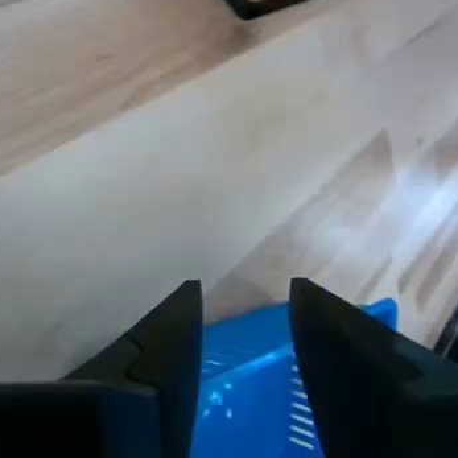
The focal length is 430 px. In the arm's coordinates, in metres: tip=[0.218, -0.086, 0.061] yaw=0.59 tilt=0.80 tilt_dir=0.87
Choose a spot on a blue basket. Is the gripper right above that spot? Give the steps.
Blue basket: at (252, 409)
Where the gripper would land: (101, 257)
Error right in the image ≈ 0.081 m
Error up in the image ≈ -0.094 m
Image right, in the arm's axes = (cos(yaw), sin(yaw)) = (cos(0.59), sin(0.59)) = (0.831, 0.556)
Image up, in the arm's axes = (-sin(yaw), cos(yaw)) = (-0.556, 0.831)
Move = error right × image right + error up × image up = 0.081 × (0.831, 0.556) + (-0.094) × (-0.556, 0.831) = (0.120, -0.033) m
Target = tip + move = (0.218, -0.086) + (0.120, -0.033) = (0.338, -0.119) m
Length of the move = √(0.120² + (-0.033)²) = 0.124 m
Lined up (within 0.02 m)? 0.124 ≥ 0.02, so no
